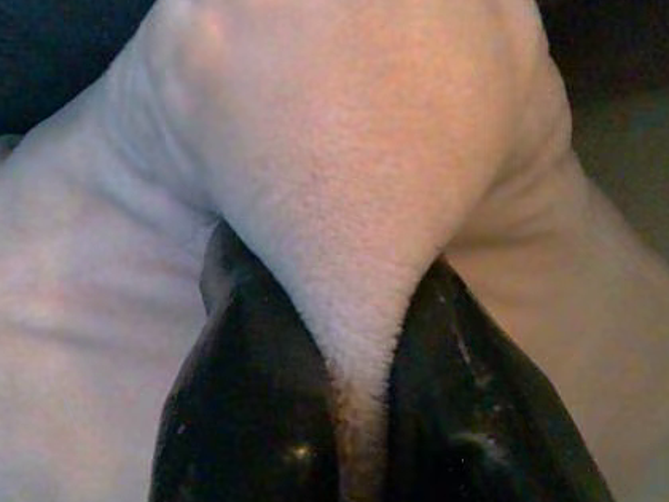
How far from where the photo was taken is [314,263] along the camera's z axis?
6.7 centimetres

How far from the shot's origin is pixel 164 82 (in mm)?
84

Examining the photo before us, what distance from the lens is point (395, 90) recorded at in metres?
0.068

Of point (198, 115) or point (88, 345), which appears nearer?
point (198, 115)

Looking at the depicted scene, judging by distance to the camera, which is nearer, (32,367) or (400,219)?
(400,219)

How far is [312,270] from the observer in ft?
0.220

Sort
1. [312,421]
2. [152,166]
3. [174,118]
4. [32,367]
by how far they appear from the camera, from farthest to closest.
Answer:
[32,367] > [152,166] > [174,118] > [312,421]

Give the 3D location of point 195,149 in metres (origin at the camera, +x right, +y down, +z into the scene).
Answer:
(-0.018, -0.013, 0.080)

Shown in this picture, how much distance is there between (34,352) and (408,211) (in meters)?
0.097

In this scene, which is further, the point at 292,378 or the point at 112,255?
the point at 112,255

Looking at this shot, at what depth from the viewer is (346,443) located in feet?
0.220

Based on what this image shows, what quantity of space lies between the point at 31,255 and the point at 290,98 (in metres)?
0.088

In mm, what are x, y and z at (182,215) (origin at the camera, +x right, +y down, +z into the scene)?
(-28, -6, 114)

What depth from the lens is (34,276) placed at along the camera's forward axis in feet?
0.428

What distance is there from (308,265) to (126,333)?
71 millimetres

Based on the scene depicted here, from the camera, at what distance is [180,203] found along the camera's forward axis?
111 millimetres

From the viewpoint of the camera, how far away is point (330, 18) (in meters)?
0.071

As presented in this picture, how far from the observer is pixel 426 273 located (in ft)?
0.230

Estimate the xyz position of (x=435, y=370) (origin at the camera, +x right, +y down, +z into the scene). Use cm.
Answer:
(1.0, 1.2, 6.3)

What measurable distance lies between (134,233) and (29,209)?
3.0cm

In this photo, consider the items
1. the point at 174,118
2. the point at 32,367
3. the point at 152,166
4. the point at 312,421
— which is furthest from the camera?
the point at 32,367
